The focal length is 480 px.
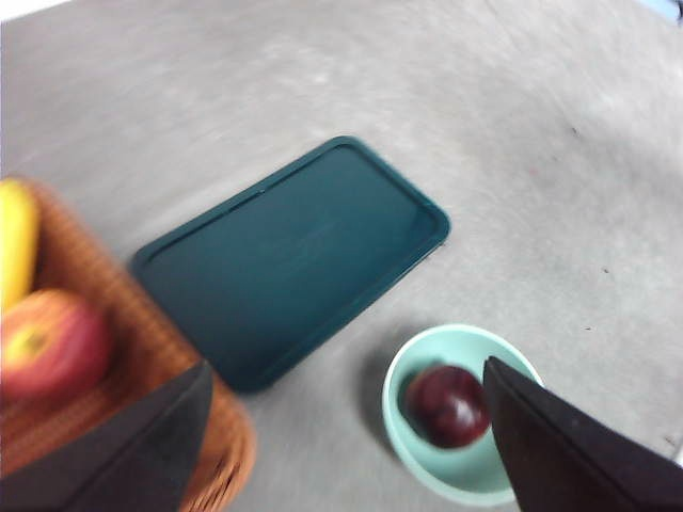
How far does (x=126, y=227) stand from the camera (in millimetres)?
432

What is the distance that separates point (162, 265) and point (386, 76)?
35.4 cm

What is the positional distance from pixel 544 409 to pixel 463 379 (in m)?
0.258

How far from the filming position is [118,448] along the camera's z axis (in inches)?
3.25

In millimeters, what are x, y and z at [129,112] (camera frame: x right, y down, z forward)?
(-227, -149, 502)

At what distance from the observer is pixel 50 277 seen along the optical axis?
0.369 m

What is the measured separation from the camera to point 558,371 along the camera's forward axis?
0.418 m

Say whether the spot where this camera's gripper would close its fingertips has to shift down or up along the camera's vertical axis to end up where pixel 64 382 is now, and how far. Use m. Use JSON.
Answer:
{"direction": "down", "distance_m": 0.046}

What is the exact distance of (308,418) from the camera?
36.8 centimetres

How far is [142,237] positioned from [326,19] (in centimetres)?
38.8

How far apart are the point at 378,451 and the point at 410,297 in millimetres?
135

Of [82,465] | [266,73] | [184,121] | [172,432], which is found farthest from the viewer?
[266,73]

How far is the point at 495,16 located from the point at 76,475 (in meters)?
0.766

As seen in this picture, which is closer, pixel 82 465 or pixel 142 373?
pixel 82 465

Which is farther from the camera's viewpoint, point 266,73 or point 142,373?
point 266,73

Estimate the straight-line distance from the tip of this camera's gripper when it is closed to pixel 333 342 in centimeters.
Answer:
28.3

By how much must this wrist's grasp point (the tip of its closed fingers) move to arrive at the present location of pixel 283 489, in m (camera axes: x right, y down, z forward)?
(-0.047, 0.133, 0.218)

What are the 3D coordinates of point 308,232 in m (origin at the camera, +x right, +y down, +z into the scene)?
(-0.038, -0.023, 0.454)

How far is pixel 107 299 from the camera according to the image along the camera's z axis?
0.334 m

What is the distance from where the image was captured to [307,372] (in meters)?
0.386

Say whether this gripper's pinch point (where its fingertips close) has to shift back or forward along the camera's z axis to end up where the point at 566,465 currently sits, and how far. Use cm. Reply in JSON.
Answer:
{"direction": "back", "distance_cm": 3.9}

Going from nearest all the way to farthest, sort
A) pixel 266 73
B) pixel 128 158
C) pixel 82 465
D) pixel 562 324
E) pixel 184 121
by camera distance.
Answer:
pixel 82 465
pixel 562 324
pixel 128 158
pixel 184 121
pixel 266 73

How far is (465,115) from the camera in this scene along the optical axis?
0.575 meters

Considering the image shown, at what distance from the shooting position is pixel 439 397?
0.336 meters

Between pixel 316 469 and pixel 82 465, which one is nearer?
pixel 82 465

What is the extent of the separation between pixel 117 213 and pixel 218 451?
244mm

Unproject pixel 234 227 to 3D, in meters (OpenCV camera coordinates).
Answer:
(-0.106, -0.027, 0.445)
